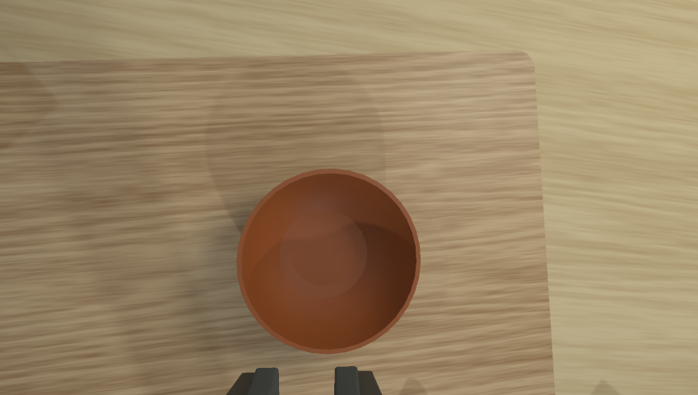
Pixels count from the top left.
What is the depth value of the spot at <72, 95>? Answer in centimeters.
Around 33.9 cm.
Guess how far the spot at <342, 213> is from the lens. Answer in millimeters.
364 mm or so.
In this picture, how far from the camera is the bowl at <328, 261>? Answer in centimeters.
Maybe 36.4 cm.
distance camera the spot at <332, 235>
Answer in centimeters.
Somewhere near 36.5 cm.
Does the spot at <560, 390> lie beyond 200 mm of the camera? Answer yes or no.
Yes.
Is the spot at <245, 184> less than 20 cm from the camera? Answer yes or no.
No.
